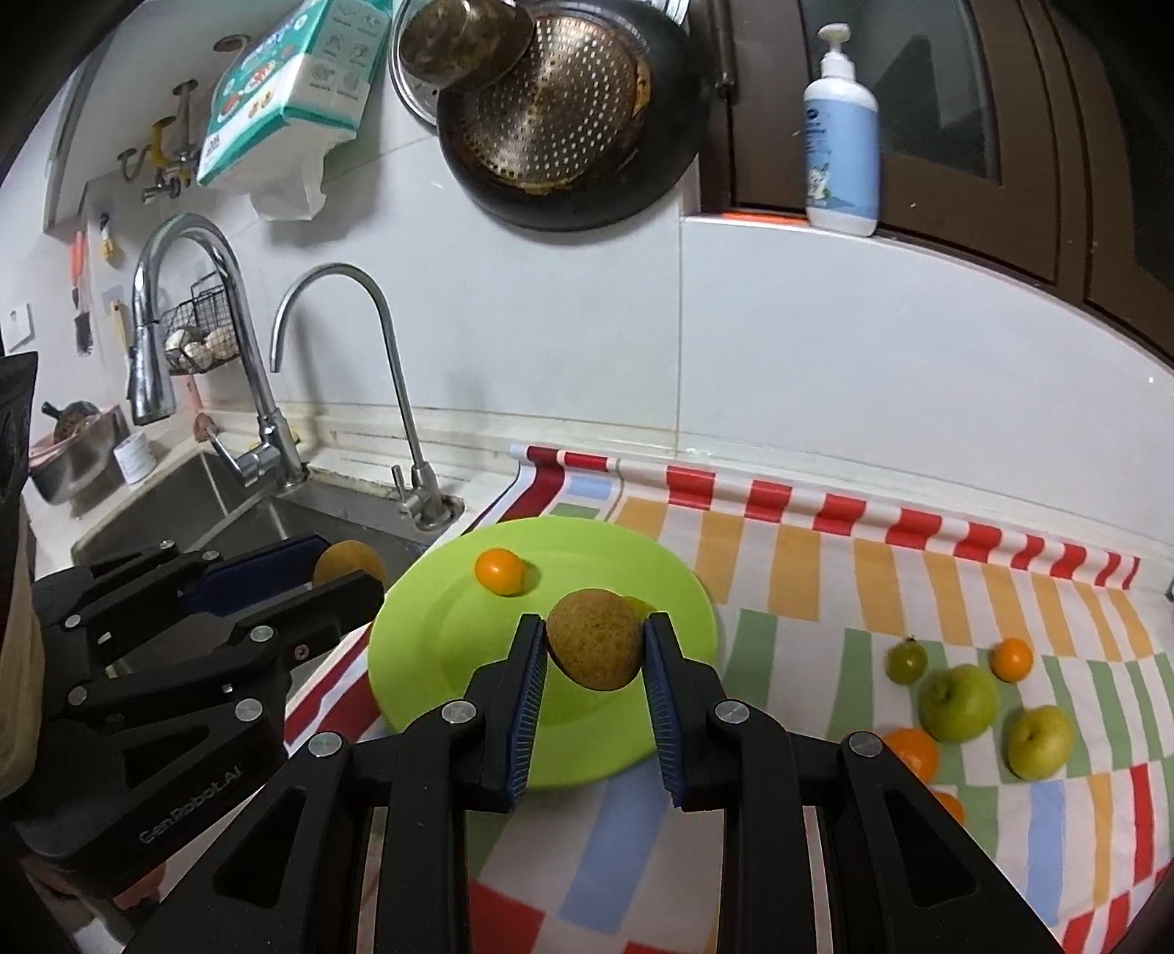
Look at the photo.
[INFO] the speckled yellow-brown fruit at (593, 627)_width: 2.3 centimeters.
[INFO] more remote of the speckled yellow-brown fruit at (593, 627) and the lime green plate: The lime green plate.
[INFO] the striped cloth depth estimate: 31.5 centimeters.
